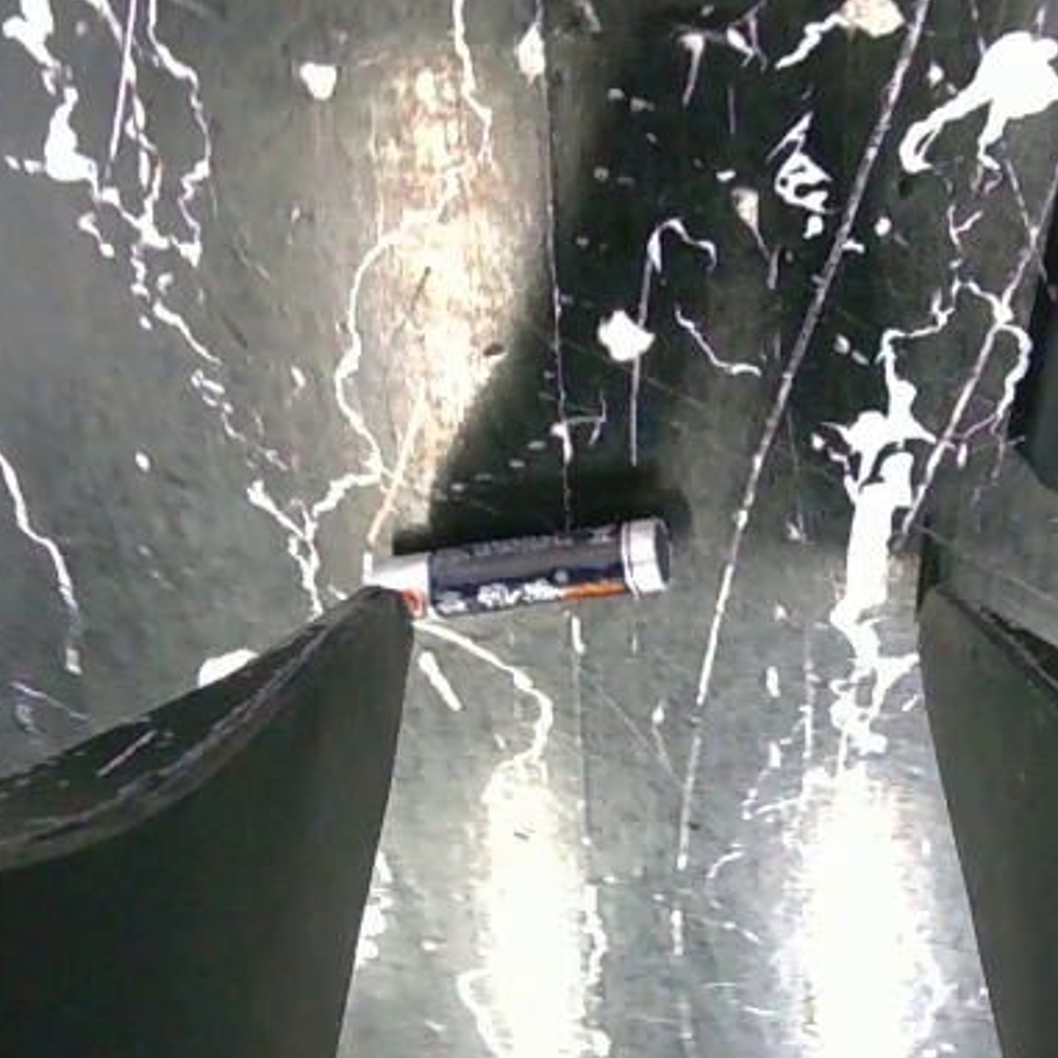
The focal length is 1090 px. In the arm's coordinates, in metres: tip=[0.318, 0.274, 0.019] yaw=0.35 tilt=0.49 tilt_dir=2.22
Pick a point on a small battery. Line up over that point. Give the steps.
Small battery: pixel (592, 562)
Where the gripper would land: (678, 587)
Offset right in the image ≈ -0.010 m
Offset up in the image ≈ 0.008 m
Image right, in the arm's axes = (cos(yaw), sin(yaw)) = (cos(0.35), sin(0.35)) = (0.939, 0.343)
Image up, in the arm's axes = (-sin(yaw), cos(yaw)) = (-0.343, 0.939)
Move = offset right × image right + offset up × image up = -0.010 × (0.939, 0.343) + 0.008 × (-0.343, 0.939) = (-0.012, 0.004) m
New position = tip + move = (0.318, 0.274) + (-0.012, 0.004) = (0.306, 0.278) m
Distance to move = √((-0.012)² + 0.004²) = 0.013 m
Lined up already (within 0.02 m)? 0.013 < 0.02, so yes
